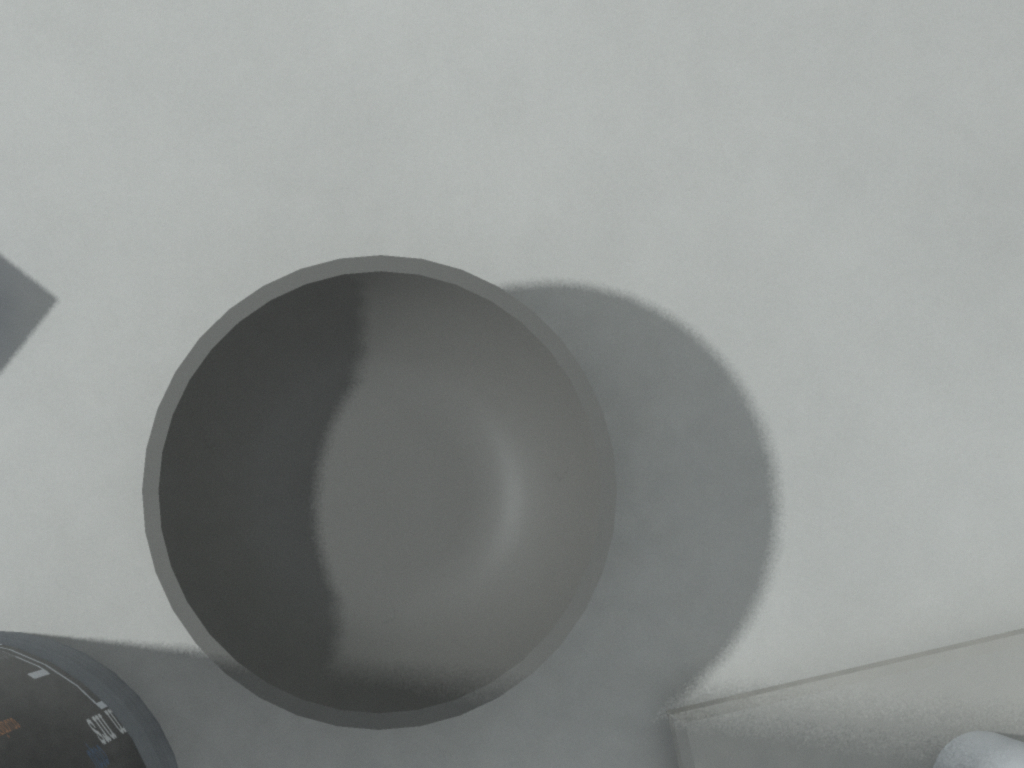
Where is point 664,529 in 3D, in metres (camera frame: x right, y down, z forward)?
(0.030, 0.029, 0.471)

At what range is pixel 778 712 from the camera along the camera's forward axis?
0.46 metres

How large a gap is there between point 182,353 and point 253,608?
0.174ft

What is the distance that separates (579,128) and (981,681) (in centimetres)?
13.3

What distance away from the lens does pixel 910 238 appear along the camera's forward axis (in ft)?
1.56

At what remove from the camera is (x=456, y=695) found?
1.448ft

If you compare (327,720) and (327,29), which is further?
(327,29)

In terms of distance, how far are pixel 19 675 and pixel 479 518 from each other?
0.11 metres

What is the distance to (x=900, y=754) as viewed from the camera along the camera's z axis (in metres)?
0.46

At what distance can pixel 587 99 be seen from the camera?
47.7cm

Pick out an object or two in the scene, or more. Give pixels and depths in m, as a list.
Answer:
- bowl (379, 492): 0.466 m

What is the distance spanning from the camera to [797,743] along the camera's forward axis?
45.4 cm

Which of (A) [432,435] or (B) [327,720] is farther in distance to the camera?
(A) [432,435]

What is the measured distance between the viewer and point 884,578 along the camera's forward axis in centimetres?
47.2

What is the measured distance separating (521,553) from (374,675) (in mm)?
37

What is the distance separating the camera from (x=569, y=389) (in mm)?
447

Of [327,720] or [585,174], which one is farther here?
[585,174]

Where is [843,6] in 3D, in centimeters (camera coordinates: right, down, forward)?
(6.6, -7.5, 47.9)
